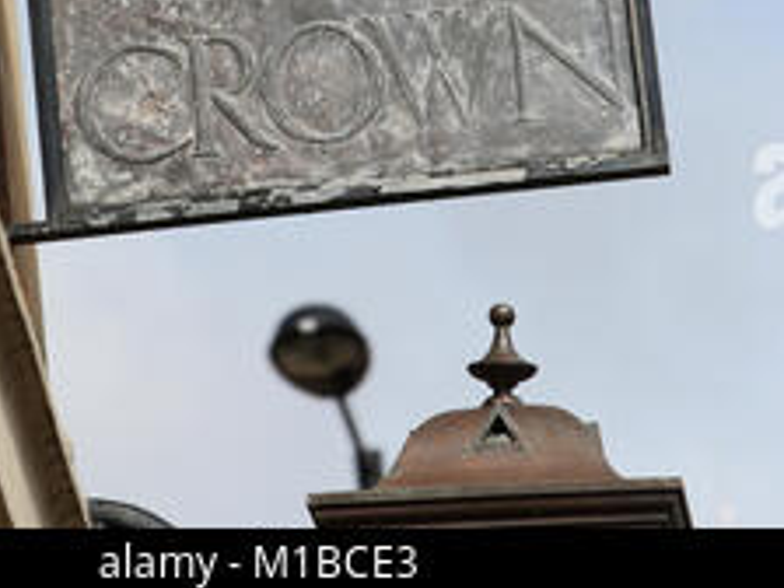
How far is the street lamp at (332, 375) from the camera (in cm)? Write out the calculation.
Edge pixels: (277, 323), (382, 471)
Physical span ≈ 25.7 cm
Span in the image = √((382 − 277)² + (471 − 323)²) = 181 px
Focal length ≈ 4310 px
Depth = focal length × physical span ÷ span in the image = 4310 × 25.7 ÷ 181 = 612.0 cm
